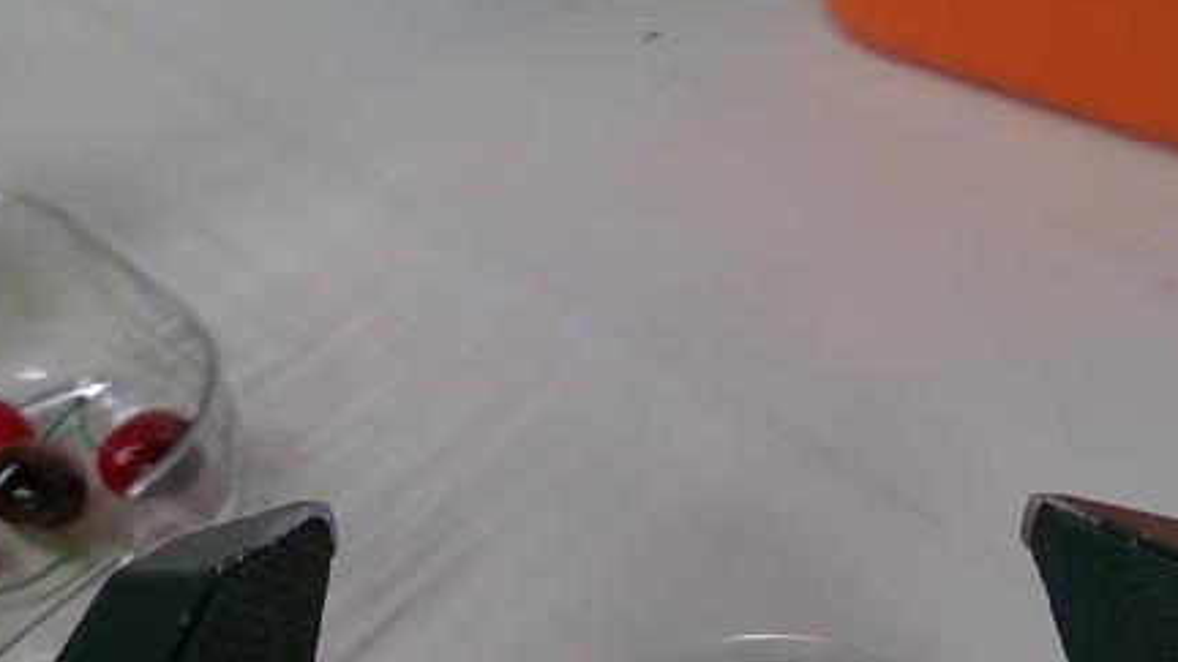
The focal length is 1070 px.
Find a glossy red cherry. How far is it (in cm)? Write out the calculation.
Pixel: (145, 434)
Opposite edges: (102, 480), (171, 411)
Apparent span = √((171 - 102)² + (480 - 411)²) = 98 px
True span ≈ 2.9 cm
Distance = focal length × true span / apparent span = 1070 × 2.9 / 98 = 31.7 cm
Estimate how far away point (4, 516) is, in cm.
31.7
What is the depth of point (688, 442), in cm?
34.1
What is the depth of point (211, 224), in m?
0.426
